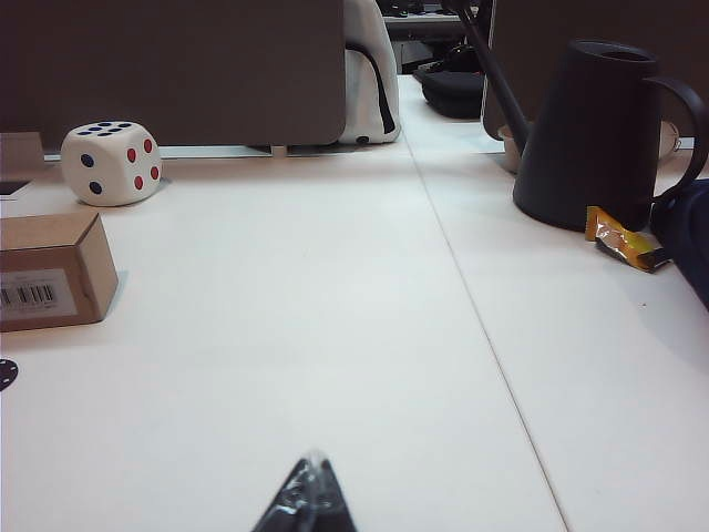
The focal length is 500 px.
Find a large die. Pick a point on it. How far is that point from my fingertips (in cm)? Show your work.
Where the fingertips would meet: pixel (313, 460), depth ≈ 9.6 cm
Large die: pixel (112, 163), depth ≈ 56.5 cm
Forward = object depth − fingertip depth = 56.5 − 9.6 = 46.9 cm
Right of the fingertips ≈ -26.8 cm
Down from the fingertips ≈ -15.0 cm
Straight-line distance = √(forward² + right² + down²) = √(46.9² + (-26.8)² + (-15.0)²) = 56.1 cm
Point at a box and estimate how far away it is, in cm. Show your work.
Position in the image: (58, 270)
Edge pixels: (52, 216), (60, 325)
Apparent span = √((60 − 52)² + (325 − 216)²) = 109 px
True span ≈ 8.7 cm
Depth = focal length × true span / apparent span = 500 × 8.7 / 109 = 39.9 cm
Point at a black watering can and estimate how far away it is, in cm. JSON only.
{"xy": [589, 152], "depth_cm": 50.3}
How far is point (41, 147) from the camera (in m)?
0.70
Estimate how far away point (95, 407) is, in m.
0.32
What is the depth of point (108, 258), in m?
0.42
